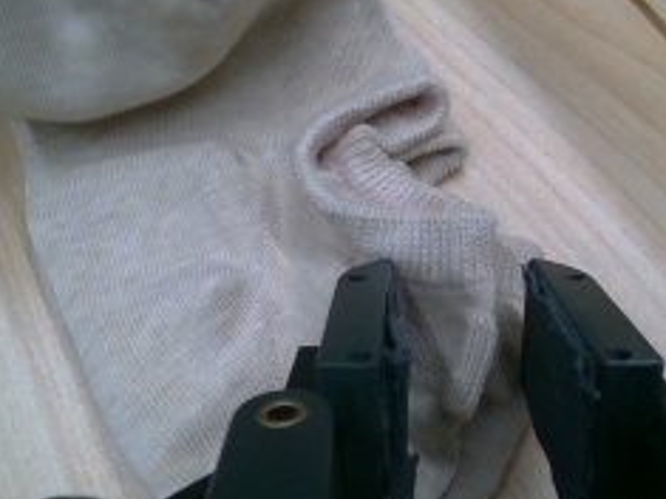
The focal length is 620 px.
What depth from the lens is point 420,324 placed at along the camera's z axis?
91 mm

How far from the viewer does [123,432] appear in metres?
0.100

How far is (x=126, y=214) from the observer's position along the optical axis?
0.375 feet

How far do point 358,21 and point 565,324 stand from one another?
0.247 feet

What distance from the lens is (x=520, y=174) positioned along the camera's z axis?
131mm

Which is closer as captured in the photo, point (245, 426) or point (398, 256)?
point (245, 426)

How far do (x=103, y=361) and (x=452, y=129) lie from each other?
0.083m

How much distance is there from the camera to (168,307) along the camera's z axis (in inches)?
4.02

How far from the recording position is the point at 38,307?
12.7 centimetres

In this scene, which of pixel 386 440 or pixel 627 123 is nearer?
pixel 386 440

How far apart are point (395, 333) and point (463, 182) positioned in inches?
2.42

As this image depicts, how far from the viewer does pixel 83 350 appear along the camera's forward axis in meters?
0.118

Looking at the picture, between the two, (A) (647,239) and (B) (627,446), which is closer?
(B) (627,446)

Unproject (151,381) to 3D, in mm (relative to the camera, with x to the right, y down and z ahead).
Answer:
(-27, 20, 98)

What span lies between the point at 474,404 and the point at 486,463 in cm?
1.1

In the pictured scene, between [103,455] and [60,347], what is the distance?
24mm

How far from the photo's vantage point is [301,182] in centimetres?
9.8

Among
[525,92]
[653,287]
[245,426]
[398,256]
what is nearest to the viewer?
[245,426]

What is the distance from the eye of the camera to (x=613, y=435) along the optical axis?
6.4 centimetres

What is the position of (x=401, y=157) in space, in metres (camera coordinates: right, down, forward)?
(0.012, -0.016, 0.109)

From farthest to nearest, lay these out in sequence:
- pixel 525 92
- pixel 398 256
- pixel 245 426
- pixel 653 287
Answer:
pixel 525 92 > pixel 653 287 > pixel 398 256 > pixel 245 426

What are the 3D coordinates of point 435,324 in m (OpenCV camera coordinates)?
(0.015, 0.011, 0.090)

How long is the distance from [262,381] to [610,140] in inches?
3.67
